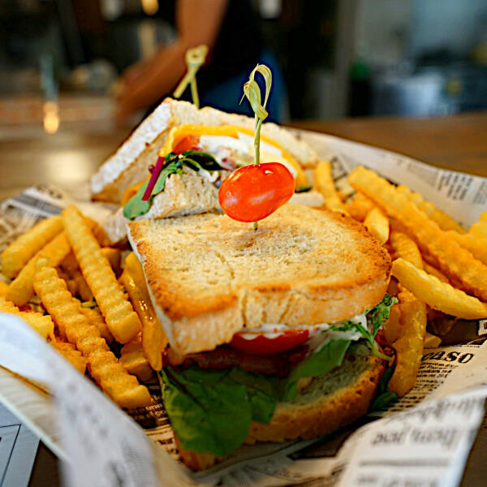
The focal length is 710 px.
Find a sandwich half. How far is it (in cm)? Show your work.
Pixel: (265, 324)
Endpoints: (201, 467), (316, 209)
Apparent size = √((316 - 201)² + (467 - 209)²) = 282 px
Actual size ≈ 11.0 cm
Depth = focal length × actual size / apparent size = 710 × 11.0 / 282 = 27.7 cm
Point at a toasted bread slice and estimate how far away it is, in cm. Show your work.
Pixel: (257, 273)
Endpoints: (148, 277), (389, 265)
Apparent size = √((389 - 148)² + (277 - 265)²) = 241 px
Actual size ≈ 9.8 cm
Depth = focal length × actual size / apparent size = 710 × 9.8 / 241 = 28.9 cm
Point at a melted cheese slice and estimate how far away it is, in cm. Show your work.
Pixel: (236, 144)
Endpoints: (171, 129), (301, 168)
Apparent size = √((301 - 171)² + (168 - 129)²) = 136 px
Actual size ≈ 7.2 cm
Depth = focal length × actual size / apparent size = 710 × 7.2 / 136 = 37.6 cm
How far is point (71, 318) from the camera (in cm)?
30.3
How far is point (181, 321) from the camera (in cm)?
25.8
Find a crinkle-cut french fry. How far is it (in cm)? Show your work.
Pixel: (88, 339)
Endpoints: (36, 265), (136, 406)
Apparent size = √((136 - 36)² + (406 - 265)²) = 173 px
Actual size ≈ 7.2 cm
Depth = focal length × actual size / apparent size = 710 × 7.2 / 173 = 29.5 cm
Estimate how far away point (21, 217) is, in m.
0.435
